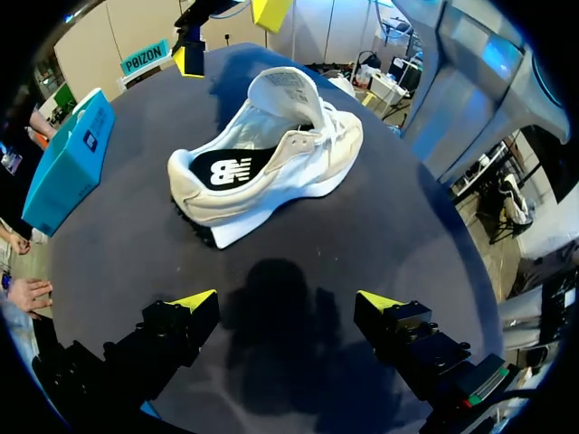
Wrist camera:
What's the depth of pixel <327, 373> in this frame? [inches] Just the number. 6.8
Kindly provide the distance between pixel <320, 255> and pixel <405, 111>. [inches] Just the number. 95.8
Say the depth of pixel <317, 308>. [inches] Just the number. 8.1
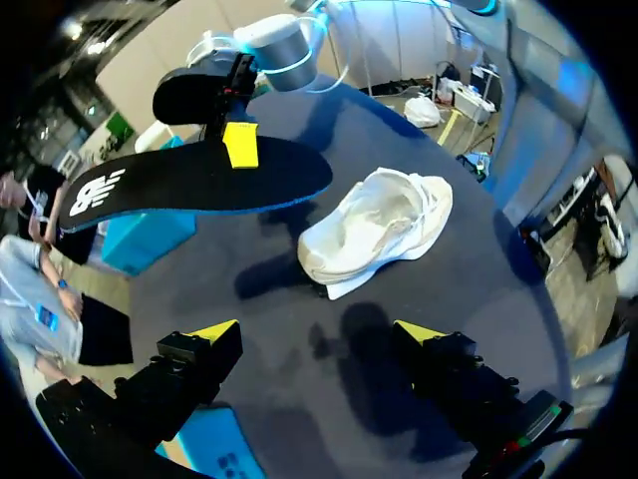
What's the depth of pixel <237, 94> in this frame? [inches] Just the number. 6.1
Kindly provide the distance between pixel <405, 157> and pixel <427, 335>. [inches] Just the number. 17.4
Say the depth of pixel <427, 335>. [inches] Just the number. 3.3
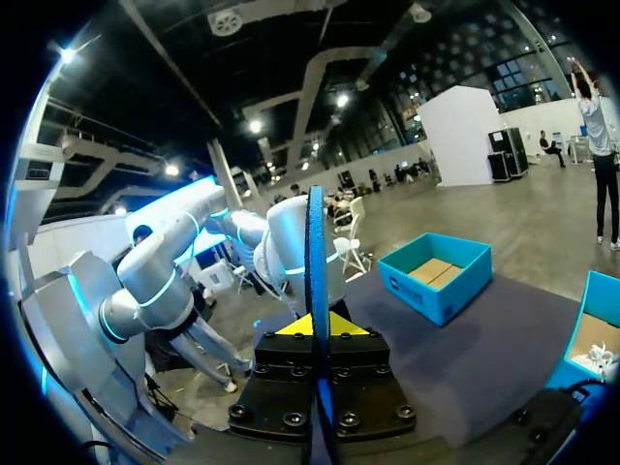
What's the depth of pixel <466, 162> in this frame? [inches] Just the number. 174.7
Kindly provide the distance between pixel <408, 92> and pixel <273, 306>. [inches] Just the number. 286.3
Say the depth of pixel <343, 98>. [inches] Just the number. 221.4
